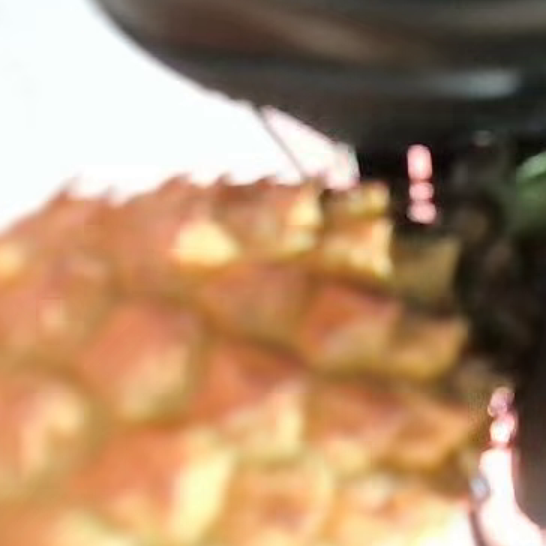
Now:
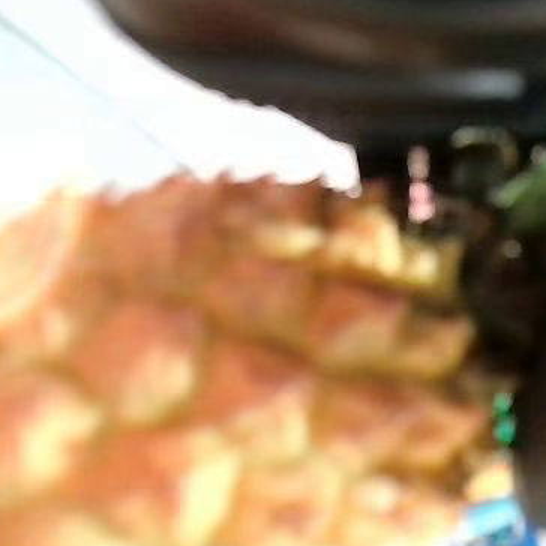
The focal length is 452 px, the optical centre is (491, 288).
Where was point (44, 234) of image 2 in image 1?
moved
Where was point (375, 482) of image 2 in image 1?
moved
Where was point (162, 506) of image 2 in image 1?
moved
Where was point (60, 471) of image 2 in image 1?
moved
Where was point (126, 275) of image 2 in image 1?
moved
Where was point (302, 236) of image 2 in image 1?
moved
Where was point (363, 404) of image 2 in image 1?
moved
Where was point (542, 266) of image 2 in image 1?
moved
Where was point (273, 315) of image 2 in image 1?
moved
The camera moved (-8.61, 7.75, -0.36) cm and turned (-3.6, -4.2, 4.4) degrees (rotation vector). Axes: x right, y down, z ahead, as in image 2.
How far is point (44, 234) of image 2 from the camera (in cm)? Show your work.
In image 1: it moved, so can't triangulate
Depth ≈ 7.3 cm
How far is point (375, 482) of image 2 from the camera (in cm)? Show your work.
In image 1: it moved, so can't triangulate
Depth ≈ 7.9 cm
